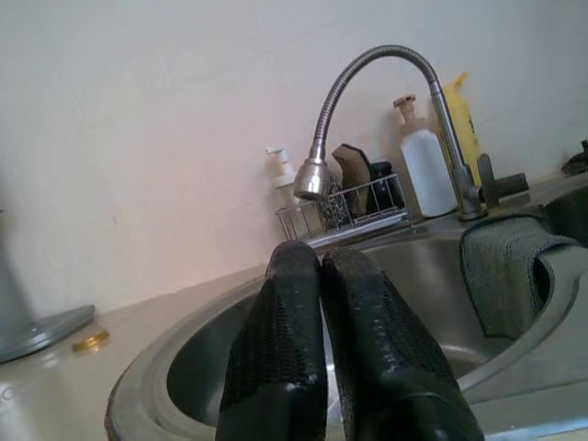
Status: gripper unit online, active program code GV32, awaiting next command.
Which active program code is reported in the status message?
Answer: GV32
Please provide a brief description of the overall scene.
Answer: The photo shows a kitchen sink area set against a plain, pale wall, with a flexible metal faucet arching over a stainless steel basin. Behind the basin are a wire rack and pump bottles, and a cloth hangs over the edge of the sink. The dark fingers of a gripper extend into view from the bottom.
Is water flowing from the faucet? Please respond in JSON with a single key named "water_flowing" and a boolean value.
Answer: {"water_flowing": false}
the depth at the grey cloth at 500,266? (in inches)
Answer: 14.9in.
which is nearer, the white pump bottle at 426,164 or the gooseneck faucet at 374,52
Answer: The gooseneck faucet.
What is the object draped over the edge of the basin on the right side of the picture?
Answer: A grey cloth
